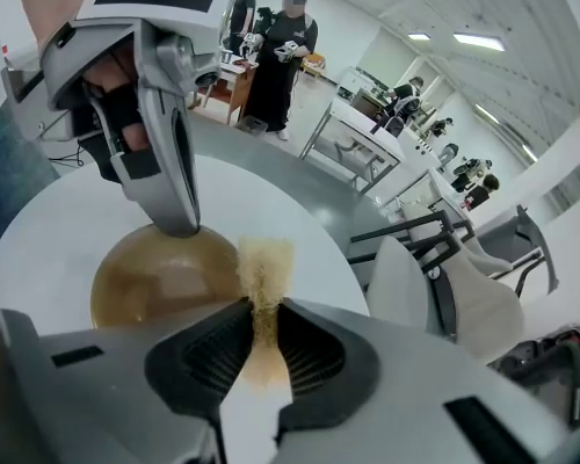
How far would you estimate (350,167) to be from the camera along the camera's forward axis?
4.771 ft

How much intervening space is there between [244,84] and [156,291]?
5.068 feet

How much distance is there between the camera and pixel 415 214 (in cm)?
87.7

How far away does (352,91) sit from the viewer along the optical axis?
3838mm

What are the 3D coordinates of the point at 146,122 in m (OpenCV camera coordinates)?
(-0.063, -0.048, 0.053)

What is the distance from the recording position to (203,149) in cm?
106.4

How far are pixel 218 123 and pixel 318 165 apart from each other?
998 millimetres

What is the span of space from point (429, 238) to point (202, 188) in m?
0.838

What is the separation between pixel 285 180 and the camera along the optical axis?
123.5 centimetres

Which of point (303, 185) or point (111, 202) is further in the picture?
point (303, 185)

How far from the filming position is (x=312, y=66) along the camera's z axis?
11.323ft

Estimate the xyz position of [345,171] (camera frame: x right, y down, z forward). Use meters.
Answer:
(0.600, -0.640, 1.778)

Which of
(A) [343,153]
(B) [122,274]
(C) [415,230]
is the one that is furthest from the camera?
(A) [343,153]

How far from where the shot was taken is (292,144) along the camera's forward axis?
1.777 m

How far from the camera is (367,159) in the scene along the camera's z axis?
66.91 inches

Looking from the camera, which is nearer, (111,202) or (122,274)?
(122,274)

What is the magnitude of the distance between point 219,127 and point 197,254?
59.75 inches
